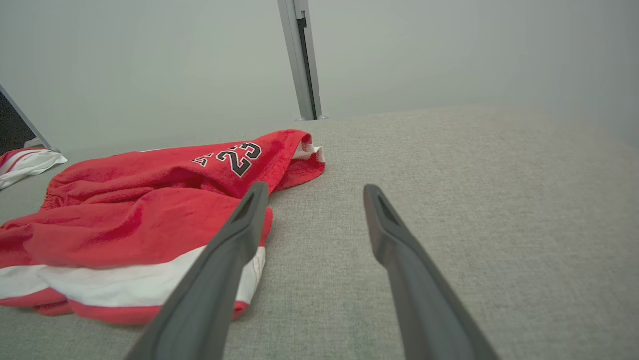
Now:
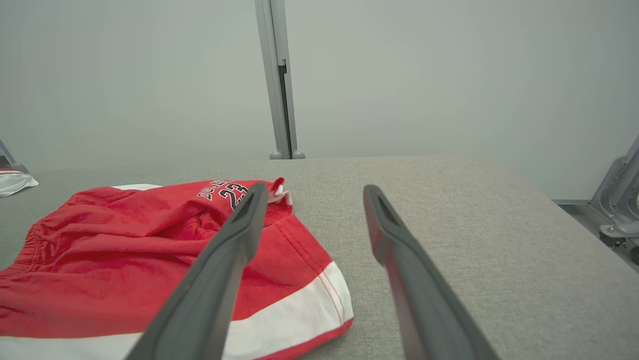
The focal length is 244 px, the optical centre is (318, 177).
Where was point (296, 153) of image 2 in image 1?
[321, 117]
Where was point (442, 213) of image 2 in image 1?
[503, 162]
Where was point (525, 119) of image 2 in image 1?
[584, 61]
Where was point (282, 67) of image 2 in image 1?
[301, 20]
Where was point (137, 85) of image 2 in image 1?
[153, 57]
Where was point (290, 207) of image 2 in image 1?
[323, 164]
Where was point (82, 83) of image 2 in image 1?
[100, 60]
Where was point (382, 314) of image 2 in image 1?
[445, 276]
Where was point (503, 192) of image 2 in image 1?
[574, 137]
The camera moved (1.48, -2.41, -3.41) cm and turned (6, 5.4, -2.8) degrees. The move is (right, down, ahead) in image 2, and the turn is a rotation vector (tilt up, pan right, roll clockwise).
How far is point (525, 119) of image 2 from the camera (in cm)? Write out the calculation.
Same point in image 1: (584, 61)
Lens distortion: too large to triangulate
Depth ≈ 64.1 cm
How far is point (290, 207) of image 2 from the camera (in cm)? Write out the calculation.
Same point in image 1: (323, 164)
Lens distortion: small
With the camera's turn undone = (323, 164) rotated by (-6, -5.4, 2.8) degrees = (300, 189)
Shift in y = 189 - 207 = -18 px
Pixels from centre = 189 - 177 = 12 px
Depth = (focal length · move down - pixels from centre · move ahead) / shift = (244 · (-2.41) - 12 · (-3.41)) / (-18) = (-588.04 - (-40.92)) / (-18) = -547.12 / (-18) = 30.4 cm
